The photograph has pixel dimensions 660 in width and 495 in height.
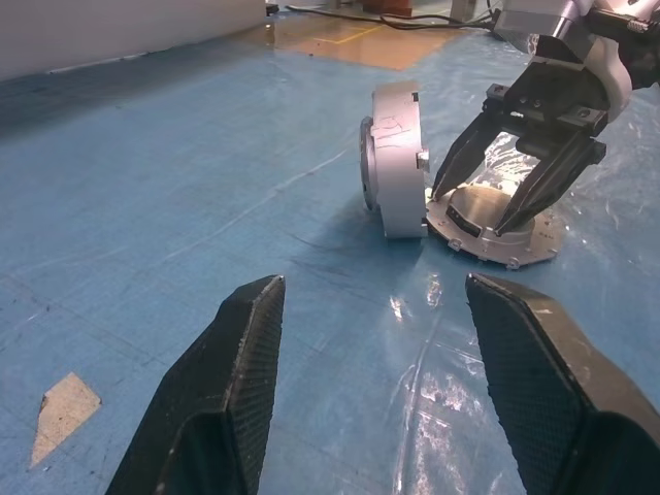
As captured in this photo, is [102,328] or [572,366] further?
[102,328]

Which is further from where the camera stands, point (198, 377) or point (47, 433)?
point (47, 433)

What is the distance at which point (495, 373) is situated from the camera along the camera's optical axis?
0.293ft

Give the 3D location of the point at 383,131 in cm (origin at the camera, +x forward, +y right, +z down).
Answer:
(21.4, 2.7, -6.3)

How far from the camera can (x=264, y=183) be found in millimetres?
311

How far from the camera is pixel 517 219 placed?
0.773 ft

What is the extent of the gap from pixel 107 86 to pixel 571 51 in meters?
0.49

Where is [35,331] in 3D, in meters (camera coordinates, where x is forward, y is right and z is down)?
(0.191, -0.141, 0.038)

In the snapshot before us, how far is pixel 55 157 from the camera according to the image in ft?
1.10

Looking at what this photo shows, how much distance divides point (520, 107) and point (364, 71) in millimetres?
380

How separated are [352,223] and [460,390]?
133 millimetres

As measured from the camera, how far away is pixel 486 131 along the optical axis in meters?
0.27

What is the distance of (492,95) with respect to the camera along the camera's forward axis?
26.1 centimetres

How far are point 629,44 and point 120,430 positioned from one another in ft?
1.07

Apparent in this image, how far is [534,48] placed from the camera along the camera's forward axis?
233 mm

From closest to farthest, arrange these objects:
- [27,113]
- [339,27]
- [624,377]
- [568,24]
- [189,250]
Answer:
[624,377], [568,24], [189,250], [27,113], [339,27]

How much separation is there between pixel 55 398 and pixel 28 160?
0.25m

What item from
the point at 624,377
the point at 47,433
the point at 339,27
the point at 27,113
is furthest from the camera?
the point at 339,27

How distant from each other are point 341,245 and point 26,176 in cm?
25.4

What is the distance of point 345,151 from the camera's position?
1.191 feet

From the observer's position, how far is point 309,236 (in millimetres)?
259

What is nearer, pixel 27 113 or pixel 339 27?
pixel 27 113

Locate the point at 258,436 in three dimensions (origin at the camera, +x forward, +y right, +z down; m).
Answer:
(0.076, -0.014, 0.035)
